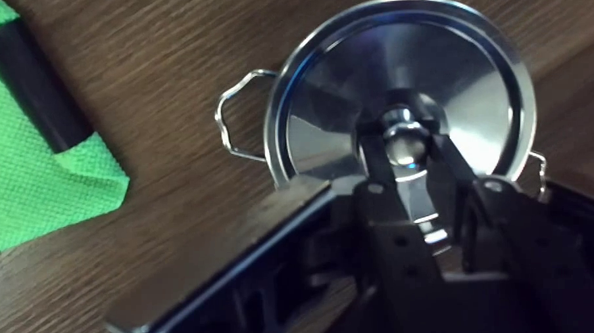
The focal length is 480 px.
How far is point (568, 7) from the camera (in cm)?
20.6
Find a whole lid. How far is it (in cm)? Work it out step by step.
Location: (414, 45)
Opposite edges: (271, 94), (532, 89)
Apparent size = √((532 − 271)² + (94 − 89)²) = 261 px
Actual size ≈ 9.5 cm
Depth = focal length × actual size / apparent size = 480 × 9.5 / 261 = 17.5 cm
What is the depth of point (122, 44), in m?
0.184
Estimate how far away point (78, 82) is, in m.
0.187
